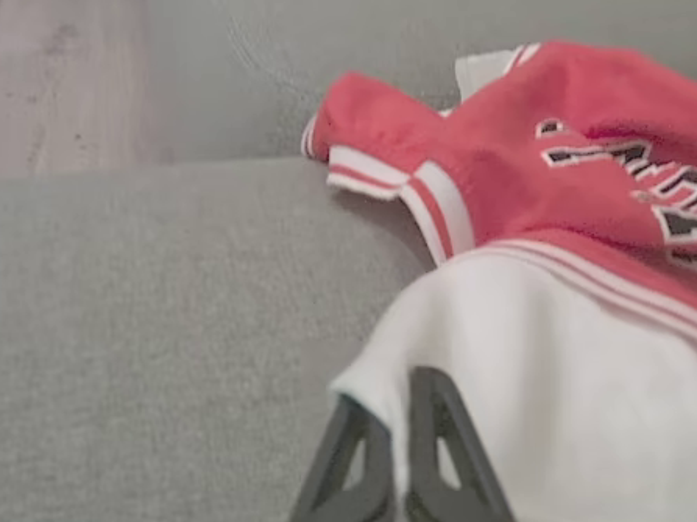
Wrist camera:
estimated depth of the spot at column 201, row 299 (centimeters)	23
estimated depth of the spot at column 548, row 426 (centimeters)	14
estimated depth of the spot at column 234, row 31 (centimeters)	54
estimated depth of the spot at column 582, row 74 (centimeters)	33
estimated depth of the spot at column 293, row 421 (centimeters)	18
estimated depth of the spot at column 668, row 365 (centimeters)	16
